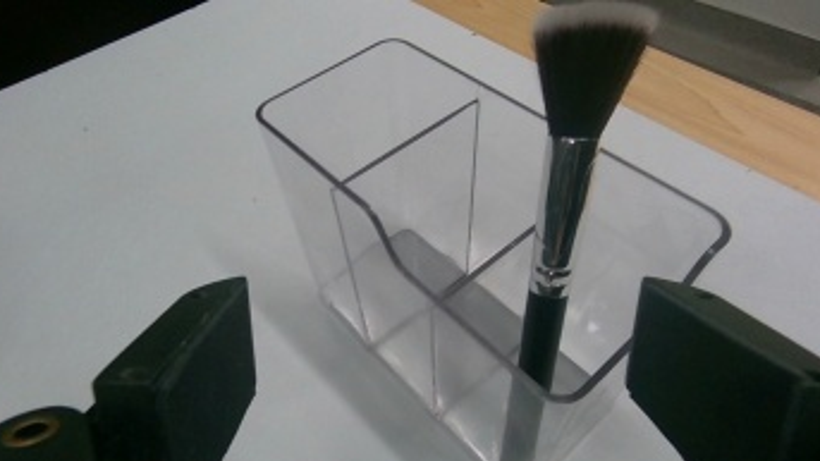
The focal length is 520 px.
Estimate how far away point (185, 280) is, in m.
0.256
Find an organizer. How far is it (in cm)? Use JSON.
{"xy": [407, 149], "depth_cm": 15.8}
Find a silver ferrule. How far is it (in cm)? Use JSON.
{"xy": [567, 151], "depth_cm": 13.2}
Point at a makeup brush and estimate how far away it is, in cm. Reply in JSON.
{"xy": [589, 34], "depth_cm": 11.6}
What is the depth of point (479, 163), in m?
0.186
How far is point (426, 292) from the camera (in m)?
0.136
